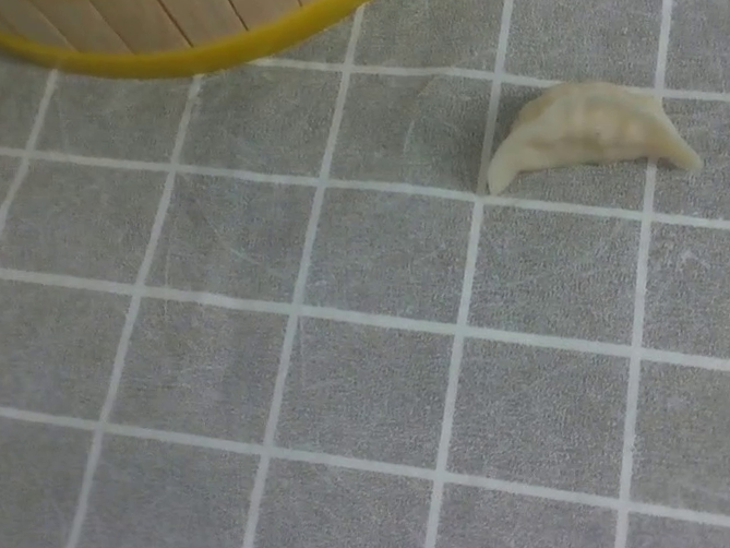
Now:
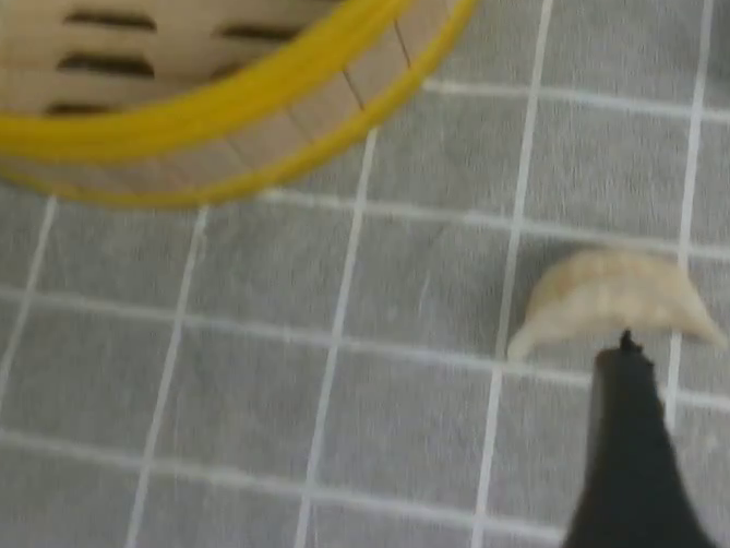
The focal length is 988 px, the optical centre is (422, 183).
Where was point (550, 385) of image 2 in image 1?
[530, 214]
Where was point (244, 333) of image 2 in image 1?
[235, 179]
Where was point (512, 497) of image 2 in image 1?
[492, 308]
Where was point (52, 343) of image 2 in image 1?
[50, 192]
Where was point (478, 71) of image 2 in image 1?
out of view
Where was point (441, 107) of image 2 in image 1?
out of view
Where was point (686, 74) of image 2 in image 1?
out of view
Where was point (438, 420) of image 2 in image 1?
[420, 251]
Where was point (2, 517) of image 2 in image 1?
out of view
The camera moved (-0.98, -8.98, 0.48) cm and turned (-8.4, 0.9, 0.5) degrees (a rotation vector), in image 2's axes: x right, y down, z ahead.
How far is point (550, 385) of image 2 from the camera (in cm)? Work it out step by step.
Same point in image 1: (530, 214)
Lens distortion: small
Without the rotation = (530, 214) rotated by (8.4, -0.9, -0.5) degrees = (515, 68)
Disparity in y = 68 − 385 = -317 px
Pixels from centre = 68 − 183 = -115 px
Depth = (focal length × move down − pixels from centre × move ahead) / disparity = (988 × (-8.98) − (-115) × 0.48) / (-317) = (-8872.24 − (-55.2)) / (-317) = -8817.04 / (-317) = 27.8 cm
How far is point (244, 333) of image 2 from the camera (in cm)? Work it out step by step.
Same point in image 1: (235, 179)
Lens distortion: small
Without the rotation = (235, 179) rotated by (8.4, -0.9, -0.5) degrees = (216, 35)
Disparity in y = 35 − 333 = -298 px
Pixels from centre = 35 − 183 = -148 px
Depth = (focal length × move down − pixels from centre × move ahead) / disparity = (988 × (-8.98) − (-148) × 0.48) / (-298) = (-8872.24 − (-71.04)) / (-298) = -8801.2 / (-298) = 29.5 cm
